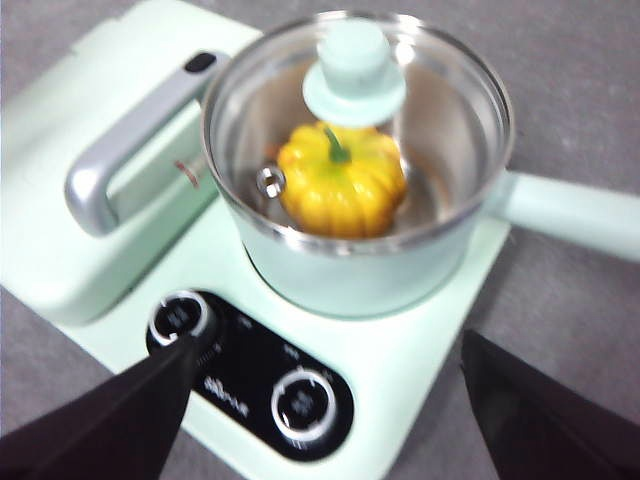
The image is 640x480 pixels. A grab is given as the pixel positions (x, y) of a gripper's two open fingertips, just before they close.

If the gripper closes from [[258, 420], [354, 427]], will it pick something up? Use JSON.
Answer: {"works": true}

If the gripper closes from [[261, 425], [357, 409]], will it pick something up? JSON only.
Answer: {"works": true}

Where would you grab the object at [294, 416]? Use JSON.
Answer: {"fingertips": [[247, 413], [369, 401]]}

